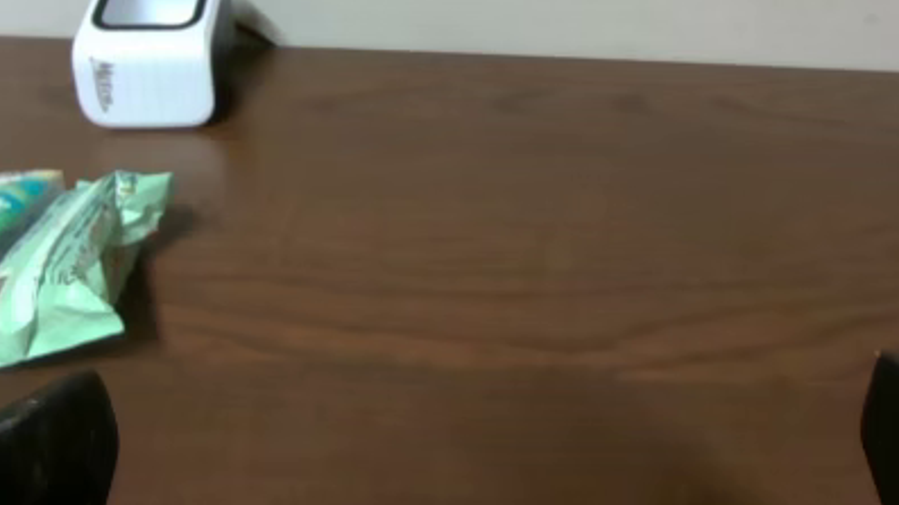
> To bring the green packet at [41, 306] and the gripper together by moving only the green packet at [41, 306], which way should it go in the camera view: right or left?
Right
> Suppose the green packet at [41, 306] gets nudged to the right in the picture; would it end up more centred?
Yes
